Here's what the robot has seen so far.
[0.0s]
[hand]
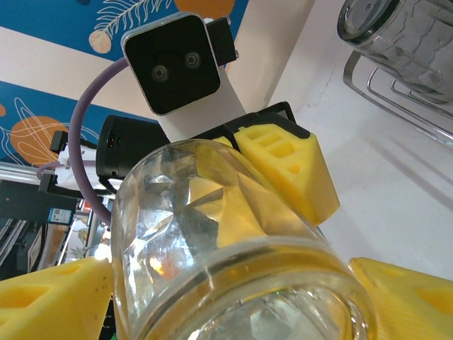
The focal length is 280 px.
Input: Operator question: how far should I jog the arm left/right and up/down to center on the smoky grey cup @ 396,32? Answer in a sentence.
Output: Jog 5.2 inches to the right and 2.8 inches up.
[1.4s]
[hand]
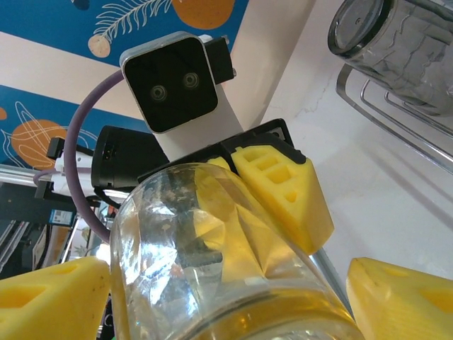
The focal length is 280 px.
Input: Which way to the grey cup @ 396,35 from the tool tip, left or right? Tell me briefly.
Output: Right, as far as I can tell.
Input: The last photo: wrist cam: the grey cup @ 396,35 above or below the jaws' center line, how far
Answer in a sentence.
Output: It's 2.7 inches up.
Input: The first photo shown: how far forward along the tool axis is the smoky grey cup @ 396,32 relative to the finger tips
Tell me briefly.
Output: 6.9 inches forward.
